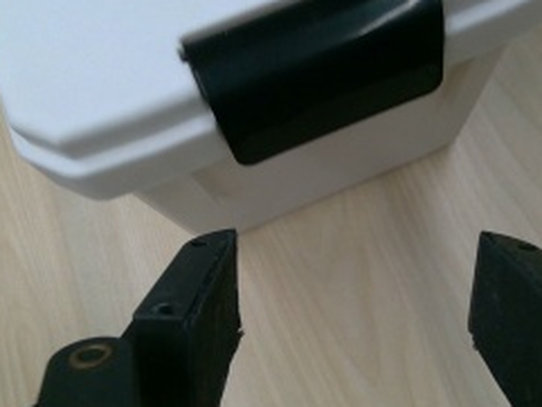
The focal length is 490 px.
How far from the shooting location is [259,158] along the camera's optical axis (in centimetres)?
14.5

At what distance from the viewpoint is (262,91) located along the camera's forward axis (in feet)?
0.428

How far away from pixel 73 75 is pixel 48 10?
0.078ft

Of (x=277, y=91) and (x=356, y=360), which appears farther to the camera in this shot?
(x=356, y=360)

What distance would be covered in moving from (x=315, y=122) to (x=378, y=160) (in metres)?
0.111

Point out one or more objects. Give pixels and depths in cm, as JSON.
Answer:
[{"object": "latch", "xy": [320, 55], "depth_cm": 12.9}]

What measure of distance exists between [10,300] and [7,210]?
53 mm

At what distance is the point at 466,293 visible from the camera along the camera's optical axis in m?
0.243

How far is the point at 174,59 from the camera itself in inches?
5.20

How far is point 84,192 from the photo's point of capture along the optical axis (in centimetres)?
14.9

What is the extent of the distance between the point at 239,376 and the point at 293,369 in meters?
0.028

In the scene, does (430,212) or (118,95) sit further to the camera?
(430,212)

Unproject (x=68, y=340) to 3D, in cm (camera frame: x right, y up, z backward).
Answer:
(-10.8, -7.4, -26.6)

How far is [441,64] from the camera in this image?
0.456 ft

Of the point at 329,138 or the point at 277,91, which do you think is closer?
the point at 277,91

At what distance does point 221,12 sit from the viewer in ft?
0.442

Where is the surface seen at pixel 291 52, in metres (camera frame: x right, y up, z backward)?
(0.006, 0.039, -0.129)

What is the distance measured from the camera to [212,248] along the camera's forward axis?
0.094 metres
